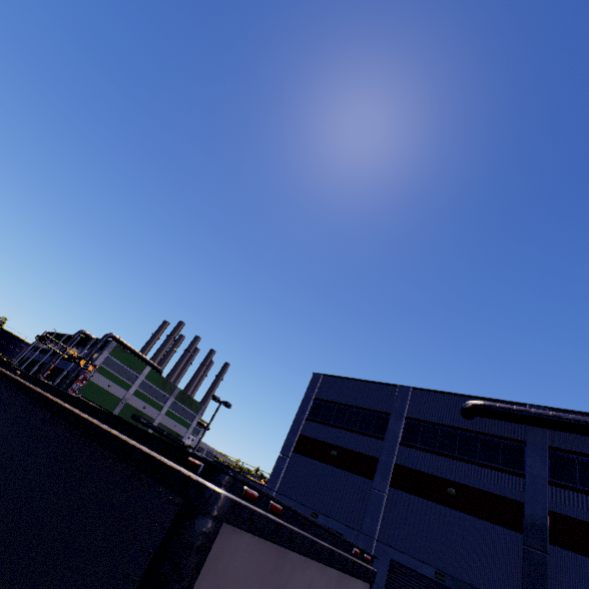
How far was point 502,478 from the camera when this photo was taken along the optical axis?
1777 cm

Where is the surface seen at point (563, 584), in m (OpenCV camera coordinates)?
(12.12, 13.17, 14.13)

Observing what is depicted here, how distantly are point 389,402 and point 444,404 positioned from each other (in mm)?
3851

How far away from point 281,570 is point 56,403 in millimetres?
2818

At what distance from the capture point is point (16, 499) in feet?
8.30

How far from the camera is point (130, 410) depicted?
57.1m

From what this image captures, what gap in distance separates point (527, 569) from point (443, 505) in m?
4.22

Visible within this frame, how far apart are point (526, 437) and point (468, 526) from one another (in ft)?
19.7

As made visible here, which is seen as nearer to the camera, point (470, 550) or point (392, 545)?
point (470, 550)

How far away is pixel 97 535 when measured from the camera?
6.14 ft

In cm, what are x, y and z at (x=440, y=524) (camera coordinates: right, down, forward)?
(819, 1305, 1767)

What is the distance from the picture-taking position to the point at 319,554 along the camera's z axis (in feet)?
7.82

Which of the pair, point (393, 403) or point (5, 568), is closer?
point (5, 568)

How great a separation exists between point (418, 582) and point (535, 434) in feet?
34.2

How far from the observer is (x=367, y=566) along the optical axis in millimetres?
2977

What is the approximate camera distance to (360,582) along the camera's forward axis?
9.46 ft

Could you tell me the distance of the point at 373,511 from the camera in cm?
1949

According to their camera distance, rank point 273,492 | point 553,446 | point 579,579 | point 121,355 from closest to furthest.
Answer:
point 579,579
point 553,446
point 273,492
point 121,355

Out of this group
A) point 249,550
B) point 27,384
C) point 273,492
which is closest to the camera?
point 249,550

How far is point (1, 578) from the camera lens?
201cm

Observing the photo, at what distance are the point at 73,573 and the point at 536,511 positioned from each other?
21.9m

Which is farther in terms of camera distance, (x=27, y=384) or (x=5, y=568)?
(x=27, y=384)

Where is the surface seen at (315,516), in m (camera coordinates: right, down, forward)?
(1.37, 14.96, 20.95)
